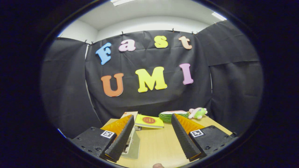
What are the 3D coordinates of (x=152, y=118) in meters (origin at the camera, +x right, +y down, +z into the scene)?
(-0.002, 0.375, 0.738)

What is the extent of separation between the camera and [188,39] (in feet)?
2.988

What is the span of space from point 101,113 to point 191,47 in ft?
5.885

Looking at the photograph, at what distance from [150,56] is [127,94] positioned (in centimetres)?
64.5

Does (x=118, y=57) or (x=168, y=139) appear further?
(x=118, y=57)

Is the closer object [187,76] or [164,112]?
[164,112]

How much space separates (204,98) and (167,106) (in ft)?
1.996

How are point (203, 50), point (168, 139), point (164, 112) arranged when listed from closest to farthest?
point (168, 139) < point (164, 112) < point (203, 50)

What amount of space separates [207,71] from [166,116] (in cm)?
96.1

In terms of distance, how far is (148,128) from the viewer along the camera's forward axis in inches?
25.13

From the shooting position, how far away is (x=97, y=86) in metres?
0.905

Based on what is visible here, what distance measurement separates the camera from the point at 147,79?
958 mm

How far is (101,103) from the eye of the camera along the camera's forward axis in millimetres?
898

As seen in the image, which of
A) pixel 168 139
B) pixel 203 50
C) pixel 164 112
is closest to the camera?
pixel 168 139

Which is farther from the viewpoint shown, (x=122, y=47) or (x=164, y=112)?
(x=122, y=47)

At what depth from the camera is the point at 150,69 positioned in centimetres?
95.9

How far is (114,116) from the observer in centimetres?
92.2

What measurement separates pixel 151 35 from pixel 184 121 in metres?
1.284

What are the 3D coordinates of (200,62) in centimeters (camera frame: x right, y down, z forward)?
(73.2, -42.6, 92.8)

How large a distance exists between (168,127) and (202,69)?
99.1 cm

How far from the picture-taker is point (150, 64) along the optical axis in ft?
3.144

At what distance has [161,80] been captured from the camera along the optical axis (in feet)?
3.150

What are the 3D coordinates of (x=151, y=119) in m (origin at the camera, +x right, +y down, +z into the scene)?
(-0.011, 0.376, 0.715)
